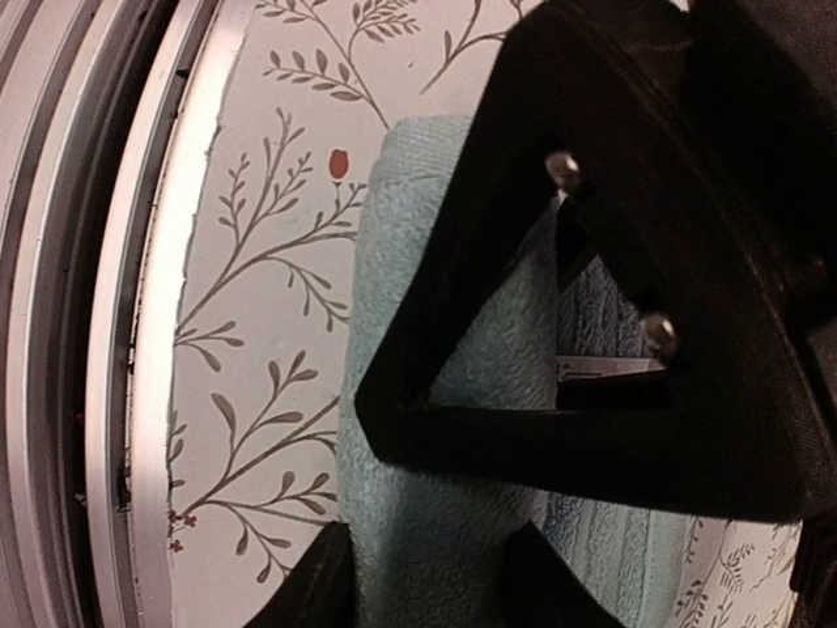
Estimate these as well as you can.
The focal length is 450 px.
If this photo were flipped vertically, would the small white label near x=573, y=366 appear on the right or left side of the gripper?
Options: right | left

right

Bucketing x into two bins where bin 0 is the right half, which does the small white label near x=573, y=366 fall in, column 1 or column 0?
Options: column 0 | column 1

column 0

